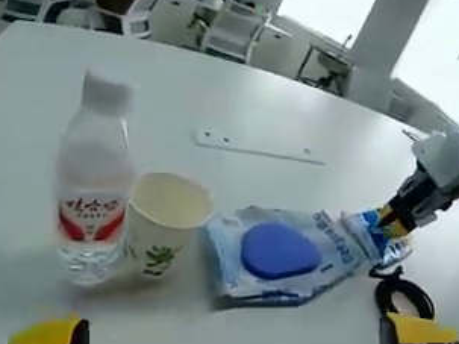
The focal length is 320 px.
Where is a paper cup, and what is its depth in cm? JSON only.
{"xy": [170, 206], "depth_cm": 28.0}
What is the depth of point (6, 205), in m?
0.26
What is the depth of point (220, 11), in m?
2.66
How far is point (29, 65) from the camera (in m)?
0.51
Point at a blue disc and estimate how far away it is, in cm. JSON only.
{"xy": [274, 252], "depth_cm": 35.3}
